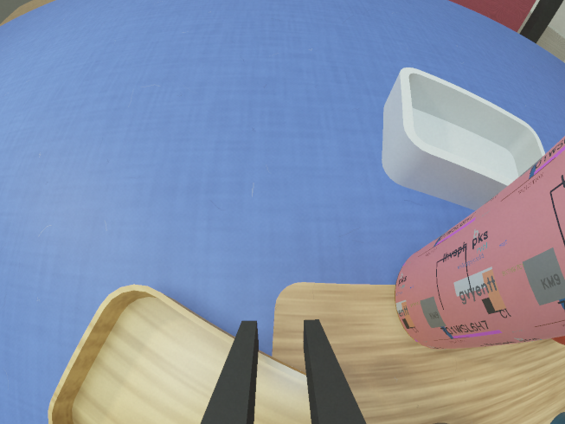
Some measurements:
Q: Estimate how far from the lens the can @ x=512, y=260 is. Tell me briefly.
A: The can @ x=512, y=260 lies at roughly 2.1 inches from the camera.
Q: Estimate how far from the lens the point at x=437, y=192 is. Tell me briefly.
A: The point at x=437, y=192 lies at roughly 5.9 inches from the camera.
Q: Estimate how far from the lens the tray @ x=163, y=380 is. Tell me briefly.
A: The tray @ x=163, y=380 lies at roughly 3.9 inches from the camera.
